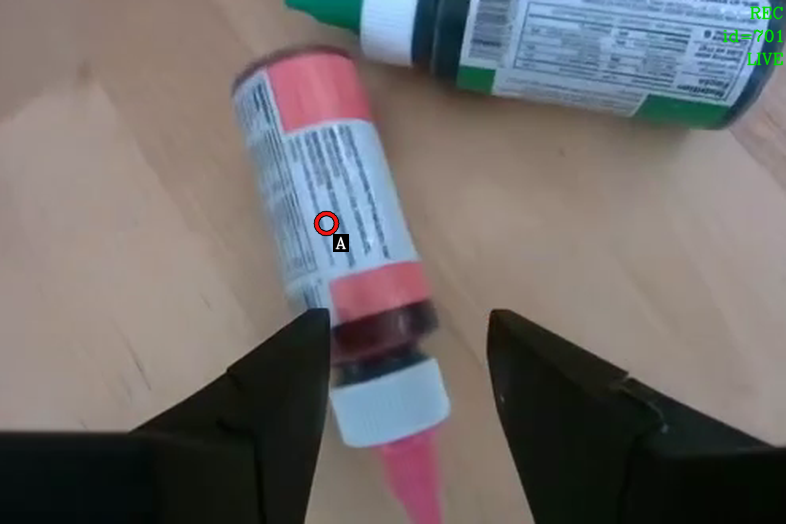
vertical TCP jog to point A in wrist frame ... Up: 2 cm
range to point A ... 12 cm
